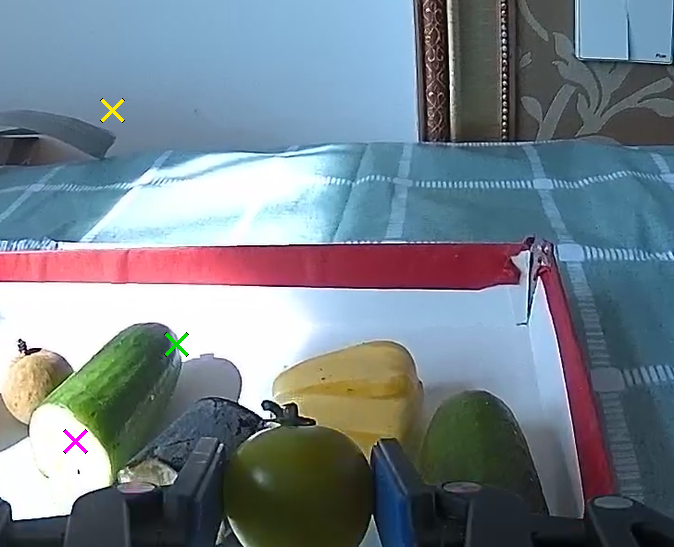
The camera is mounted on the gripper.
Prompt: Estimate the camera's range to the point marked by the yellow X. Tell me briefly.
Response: About 672 mm from the camera.

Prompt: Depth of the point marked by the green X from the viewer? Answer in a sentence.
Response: I'd say 250 mm.

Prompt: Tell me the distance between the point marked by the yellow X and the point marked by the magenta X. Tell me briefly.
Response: Roughly 546 mm.

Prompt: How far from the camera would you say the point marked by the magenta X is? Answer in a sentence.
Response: It's about 195 mm away.

